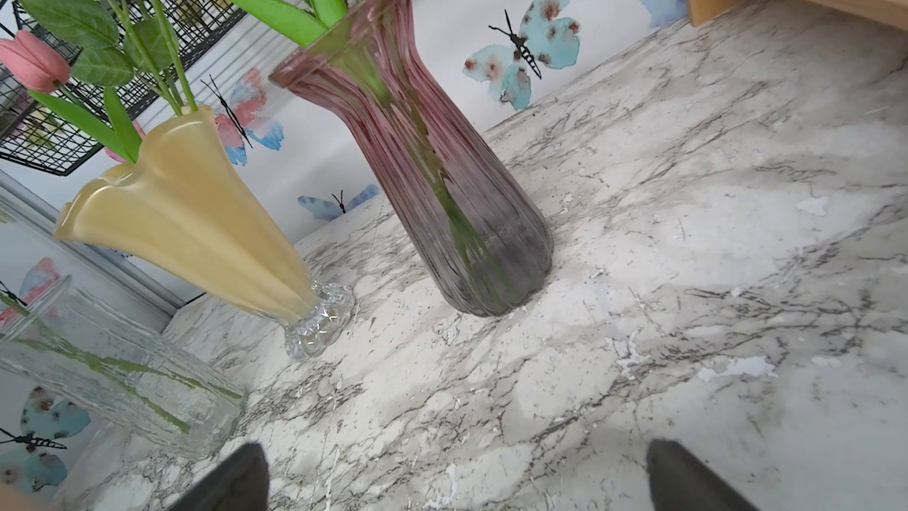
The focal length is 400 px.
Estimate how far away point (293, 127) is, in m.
0.587
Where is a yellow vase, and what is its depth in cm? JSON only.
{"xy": [171, 209], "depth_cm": 29.7}
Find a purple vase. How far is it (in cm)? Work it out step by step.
Position in the image: (474, 224)
Edge pixels: (337, 23), (543, 282)
Apparent size = sqrt((543 - 337)^2 + (282 - 23)^2) = 331 px
Physical size ≈ 20.4 cm
Depth = focal length * physical size / apparent size = 400 * 20.4 / 331 = 24.7 cm
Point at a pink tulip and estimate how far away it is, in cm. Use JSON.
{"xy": [34, 62], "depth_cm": 32.9}
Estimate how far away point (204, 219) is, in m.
0.316
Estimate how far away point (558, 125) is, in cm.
45.1
